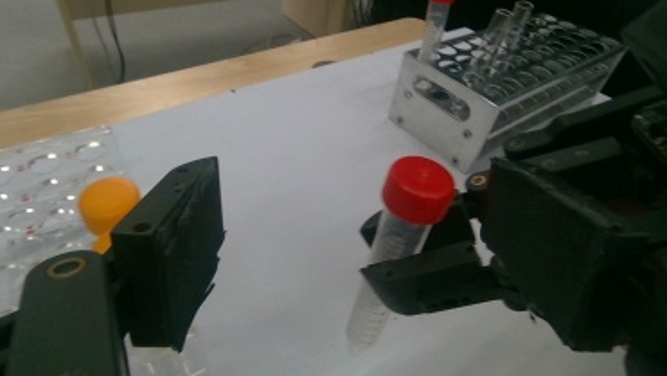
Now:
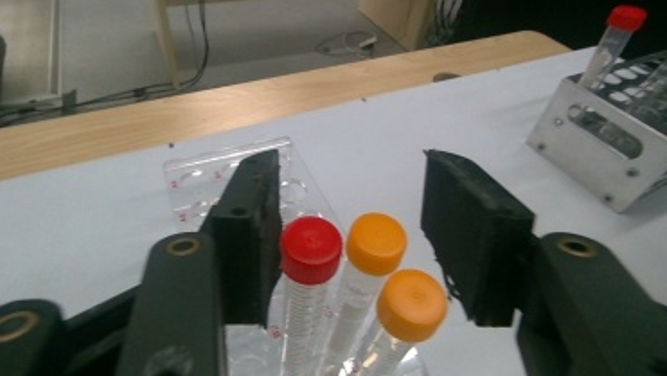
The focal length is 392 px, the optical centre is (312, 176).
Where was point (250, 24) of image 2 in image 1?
[173, 34]
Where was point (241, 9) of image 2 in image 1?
[163, 20]
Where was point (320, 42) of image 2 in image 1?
[246, 47]
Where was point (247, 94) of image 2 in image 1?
[117, 96]
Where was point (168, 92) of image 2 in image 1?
hidden
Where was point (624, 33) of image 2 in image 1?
[443, 6]
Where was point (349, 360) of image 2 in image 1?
hidden
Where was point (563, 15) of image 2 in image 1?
[461, 5]
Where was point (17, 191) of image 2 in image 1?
out of view
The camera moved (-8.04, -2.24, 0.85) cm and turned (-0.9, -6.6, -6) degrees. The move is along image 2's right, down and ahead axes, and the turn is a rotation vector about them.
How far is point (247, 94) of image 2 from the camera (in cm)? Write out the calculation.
Match in image 1: (117, 96)
Lens distortion: small
With the camera's turn undone = (117, 96) rotated by (0.9, 6.6, 6) degrees = (179, 77)
Disparity in x = 179 - 247 = -68 px
Pixels from centre = 179 - 312 = -133 px
Depth = (focal length × move right - pixels from centre × move ahead) / disparity = (392 × (-8.04) - (-133) × 0.85) / (-68) = (-3151.68 - (-113.05)) / (-68) = -3038.63 / (-68) = 44.7 cm
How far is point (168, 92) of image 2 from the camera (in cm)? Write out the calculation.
Match in image 1: hidden, so can't triangulate
Depth by eye ≈ 157.1 cm
